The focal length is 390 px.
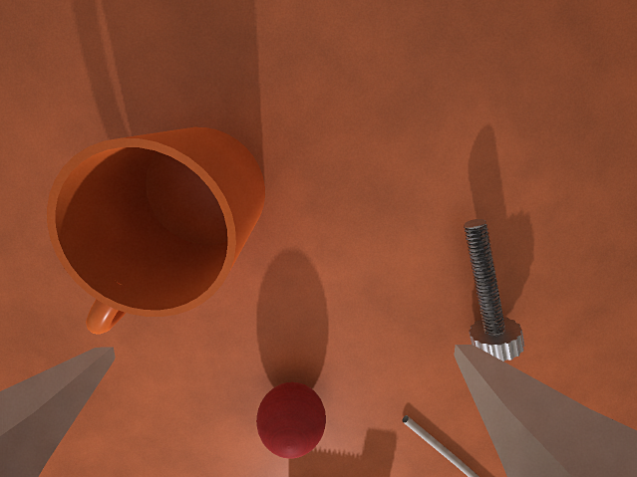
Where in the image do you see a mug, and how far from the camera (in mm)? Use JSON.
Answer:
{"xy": [154, 220], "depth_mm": 214}

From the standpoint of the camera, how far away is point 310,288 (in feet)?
0.77

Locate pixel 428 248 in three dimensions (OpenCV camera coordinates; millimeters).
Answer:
(64, 6, 228)

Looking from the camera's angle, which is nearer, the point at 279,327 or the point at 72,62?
the point at 72,62

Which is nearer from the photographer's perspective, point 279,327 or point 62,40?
point 62,40

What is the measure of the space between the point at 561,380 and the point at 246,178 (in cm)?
24.2

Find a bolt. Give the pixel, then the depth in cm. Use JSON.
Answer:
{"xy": [493, 327], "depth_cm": 22.2}

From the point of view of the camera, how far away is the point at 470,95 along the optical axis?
0.20 metres

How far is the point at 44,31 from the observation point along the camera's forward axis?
7.55 inches

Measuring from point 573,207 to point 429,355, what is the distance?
0.400ft

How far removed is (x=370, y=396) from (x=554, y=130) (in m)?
0.20

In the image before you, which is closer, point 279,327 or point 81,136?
point 81,136

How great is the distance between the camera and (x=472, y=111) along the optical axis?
203 millimetres

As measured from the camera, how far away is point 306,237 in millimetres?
226

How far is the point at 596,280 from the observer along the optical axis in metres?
0.23

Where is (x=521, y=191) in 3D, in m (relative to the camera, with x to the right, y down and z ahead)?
(0.113, -0.026, 0.217)

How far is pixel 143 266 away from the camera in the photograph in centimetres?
17.9

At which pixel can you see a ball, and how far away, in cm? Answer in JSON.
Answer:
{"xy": [291, 420], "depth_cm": 22.1}

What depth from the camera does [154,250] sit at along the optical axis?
7.68 inches

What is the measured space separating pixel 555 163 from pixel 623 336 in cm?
12.6
